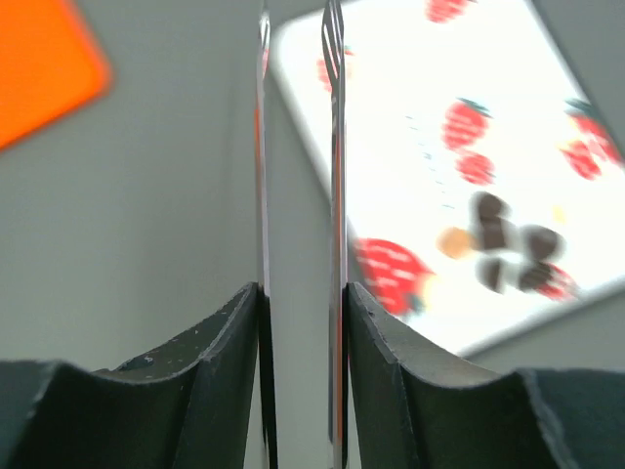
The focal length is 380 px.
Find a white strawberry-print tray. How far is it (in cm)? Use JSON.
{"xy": [467, 107], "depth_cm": 36.9}
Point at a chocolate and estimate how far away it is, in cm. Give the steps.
Position in the image: (537, 274)
Edge pixels: (519, 284), (552, 267)
Apparent size = √((552 − 519)² + (284 − 267)²) = 37 px
Actual size ≈ 3.2 cm
Distance = focal length × actual size ÷ apparent size = 380 × 3.2 ÷ 37 = 32.9 cm
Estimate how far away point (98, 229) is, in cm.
34.9
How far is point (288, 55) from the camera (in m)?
0.375
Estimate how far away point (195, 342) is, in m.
0.087
